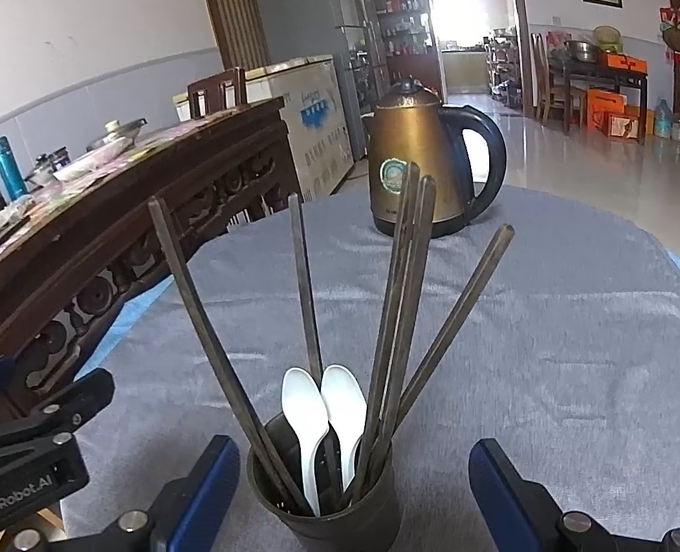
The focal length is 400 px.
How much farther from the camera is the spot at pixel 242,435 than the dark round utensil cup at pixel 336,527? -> 16 centimeters
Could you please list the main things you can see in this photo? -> I can see a kettle, a cup holding chopsticks and two white spoons, a cloth-covered table, some wooden furniture and parts of a gripper.
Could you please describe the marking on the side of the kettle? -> A round green and white sticker.
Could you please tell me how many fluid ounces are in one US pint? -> 16 US fluid ounces.
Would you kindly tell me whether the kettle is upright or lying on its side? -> It is upright.
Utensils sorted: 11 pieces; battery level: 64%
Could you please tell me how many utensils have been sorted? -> 11 pieces.
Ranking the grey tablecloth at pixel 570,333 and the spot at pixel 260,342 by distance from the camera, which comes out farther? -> the spot at pixel 260,342
